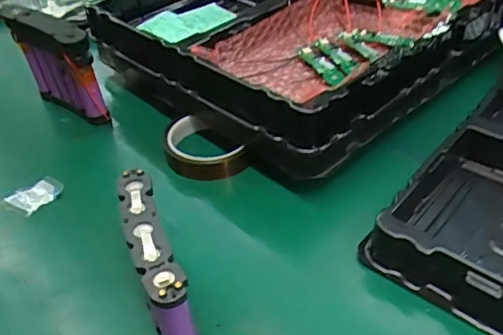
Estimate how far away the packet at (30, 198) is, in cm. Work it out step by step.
Edge pixels: (13, 208), (59, 181)
Real size: about 4.9 cm
Size in pixels = sqrt((59 - 13)^2 + (208 - 181)^2) = 53 px
Focal length: about 500 px
Depth = focal length * real size / size in pixels = 500 * 4.9 / 53 = 46.2 cm
